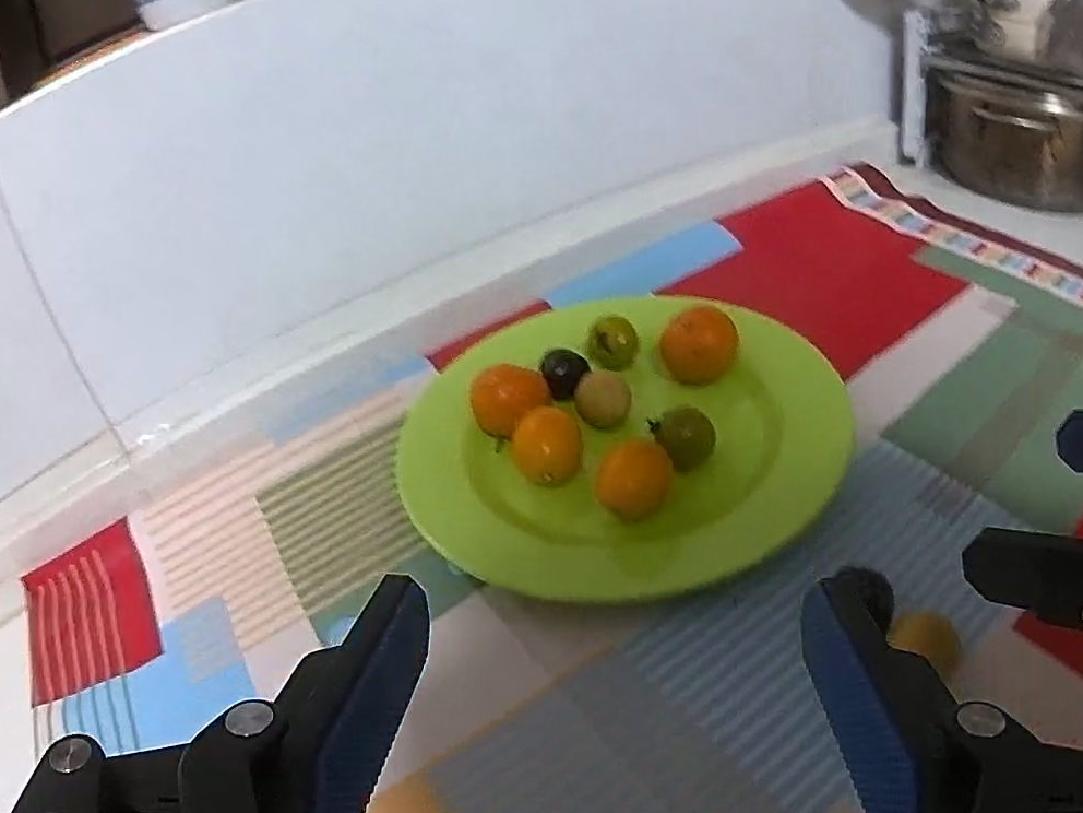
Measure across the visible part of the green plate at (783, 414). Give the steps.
Real span ≈ 21.4 cm
Edges: (397, 473), (853, 425)
Span in the image = √((853 - 397)² + (473 - 425)²) = 459 px
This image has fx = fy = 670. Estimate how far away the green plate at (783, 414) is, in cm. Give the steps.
Distance from the camera = focal length × real span / span in the image = 670 × 21.4 / 459 = 31.2 cm
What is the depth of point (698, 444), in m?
0.298
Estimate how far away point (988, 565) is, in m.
0.131
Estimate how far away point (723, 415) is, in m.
0.334
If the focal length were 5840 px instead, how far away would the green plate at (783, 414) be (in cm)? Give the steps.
Distance from the camera = focal length × real span / span in the image = 5840 × 21.4 / 459 = 272.3 cm
